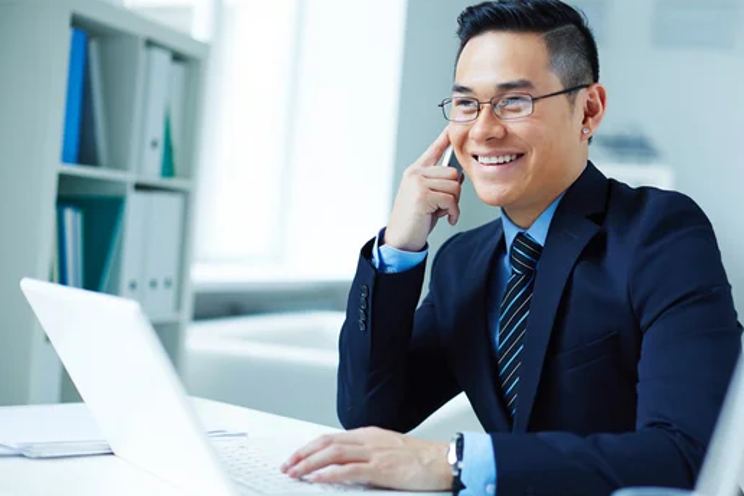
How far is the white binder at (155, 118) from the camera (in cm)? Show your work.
Opposite edges: (159, 47), (150, 175)
Actual span: about 36.8 cm
Span in the image = sqrt((159 - 150)^2 + (175 - 47)^2) = 128 px
Focal length: about 970 px
Depth = focal length * actual span / span in the image = 970 * 36.8 / 128 = 278.9 cm
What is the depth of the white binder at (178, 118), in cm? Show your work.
Opposite edges: (178, 60), (174, 175)
Actual span: about 35.4 cm
Span in the image = sqrt((178 - 174)^2 + (175 - 60)^2) = 115 px
Depth = focal length * actual span / span in the image = 970 * 35.4 / 115 = 298.6 cm
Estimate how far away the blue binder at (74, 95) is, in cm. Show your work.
Opposite edges: (80, 29), (69, 163)
Actual span: about 34.7 cm
Span in the image = sqrt((80 - 69)^2 + (163 - 29)^2) = 134 px
Depth = focal length * actual span / span in the image = 970 * 34.7 / 134 = 251.2 cm
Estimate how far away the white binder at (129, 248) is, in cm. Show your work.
Opposite edges: (135, 191), (128, 297)
Actual span: about 30.0 cm
Span in the image = sqrt((135 - 128)^2 + (297 - 191)^2) = 106 px
Depth = focal length * actual span / span in the image = 970 * 30.0 / 106 = 274.5 cm
